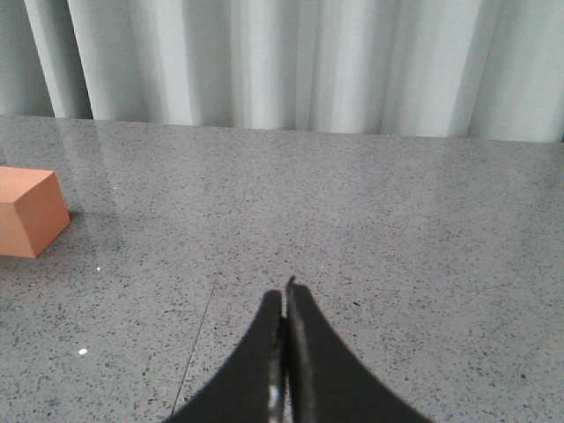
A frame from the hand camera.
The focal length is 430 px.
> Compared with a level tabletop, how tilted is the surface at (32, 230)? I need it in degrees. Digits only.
89
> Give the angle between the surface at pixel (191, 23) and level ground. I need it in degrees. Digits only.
89
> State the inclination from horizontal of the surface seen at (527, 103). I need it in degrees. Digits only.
89
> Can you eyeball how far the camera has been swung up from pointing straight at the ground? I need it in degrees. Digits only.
56
